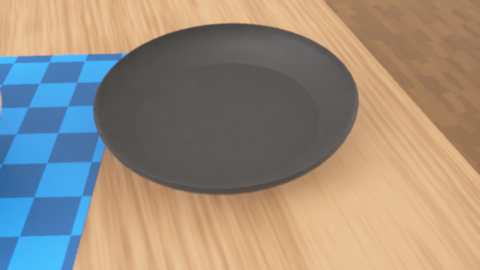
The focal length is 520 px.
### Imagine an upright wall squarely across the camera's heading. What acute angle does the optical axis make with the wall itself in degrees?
48 deg.

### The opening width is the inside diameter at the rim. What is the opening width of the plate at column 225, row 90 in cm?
21.0 centimetres.

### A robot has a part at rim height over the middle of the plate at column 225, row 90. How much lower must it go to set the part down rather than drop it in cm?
2.7 centimetres.

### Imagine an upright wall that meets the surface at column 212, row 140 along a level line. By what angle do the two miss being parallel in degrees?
90 deg.

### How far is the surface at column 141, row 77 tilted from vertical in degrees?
58 deg.

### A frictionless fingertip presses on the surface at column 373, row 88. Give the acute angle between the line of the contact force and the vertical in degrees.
0 deg.

